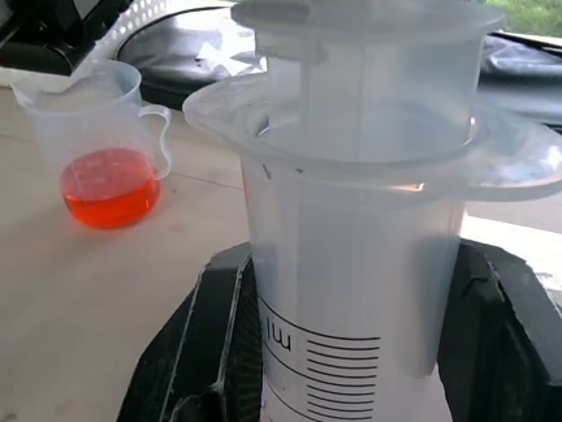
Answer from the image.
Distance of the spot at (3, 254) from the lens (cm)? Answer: roughly 29.7 cm
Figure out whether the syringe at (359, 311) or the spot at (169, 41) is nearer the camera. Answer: the syringe at (359, 311)
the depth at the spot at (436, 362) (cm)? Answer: roughly 9.1 cm
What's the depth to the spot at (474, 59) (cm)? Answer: roughly 7.1 cm
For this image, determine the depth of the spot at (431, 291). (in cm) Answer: roughly 7.7 cm
